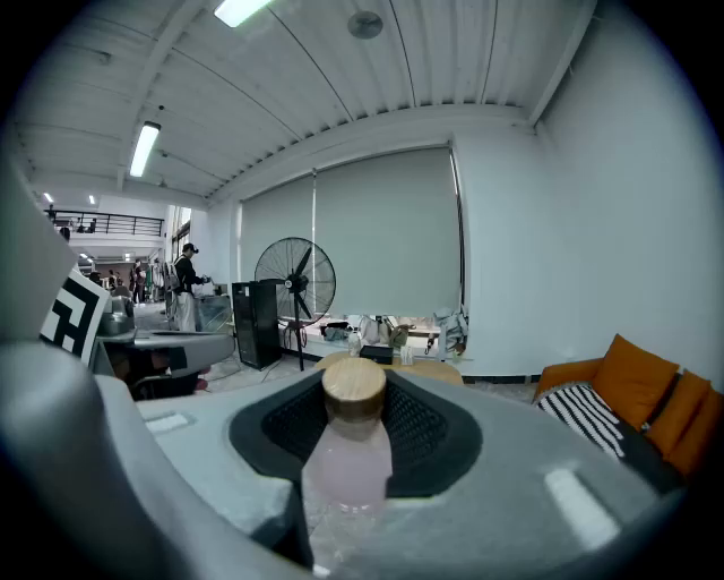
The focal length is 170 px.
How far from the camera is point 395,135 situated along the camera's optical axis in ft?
4.838

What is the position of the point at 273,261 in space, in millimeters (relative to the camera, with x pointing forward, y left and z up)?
(1410, 765, 227)

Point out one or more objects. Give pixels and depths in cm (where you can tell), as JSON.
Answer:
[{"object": "round wooden lid", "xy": [353, 387], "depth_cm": 8.7}, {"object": "container", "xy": [353, 453]}]

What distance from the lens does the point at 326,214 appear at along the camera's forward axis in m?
2.037

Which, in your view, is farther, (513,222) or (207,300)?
(207,300)

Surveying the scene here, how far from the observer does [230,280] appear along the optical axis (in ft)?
8.493

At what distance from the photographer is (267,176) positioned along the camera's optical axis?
2.128 metres

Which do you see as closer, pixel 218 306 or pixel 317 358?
pixel 317 358

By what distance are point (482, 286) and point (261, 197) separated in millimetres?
3269

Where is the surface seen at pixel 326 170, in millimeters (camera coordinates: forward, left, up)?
(1979, 439, 1534)

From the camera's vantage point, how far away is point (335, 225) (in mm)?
2008

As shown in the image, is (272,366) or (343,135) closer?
(343,135)

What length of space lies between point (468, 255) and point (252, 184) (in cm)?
318.6

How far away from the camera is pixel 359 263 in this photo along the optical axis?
1949 mm

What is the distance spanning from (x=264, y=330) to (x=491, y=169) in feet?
9.651

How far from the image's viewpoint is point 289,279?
1.377 metres

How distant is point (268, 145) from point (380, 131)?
150.4 centimetres

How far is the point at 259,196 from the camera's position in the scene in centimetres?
243.1
